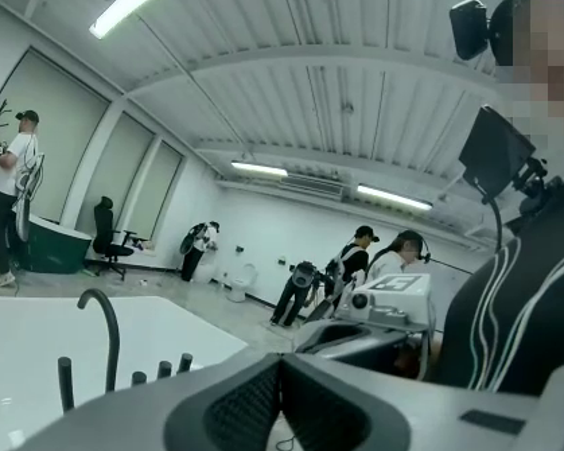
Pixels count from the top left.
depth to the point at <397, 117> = 5.9 feet
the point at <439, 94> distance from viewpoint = 4.4 feet
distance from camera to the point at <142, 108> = 8.8 feet
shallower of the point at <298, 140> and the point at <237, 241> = the point at <298, 140>
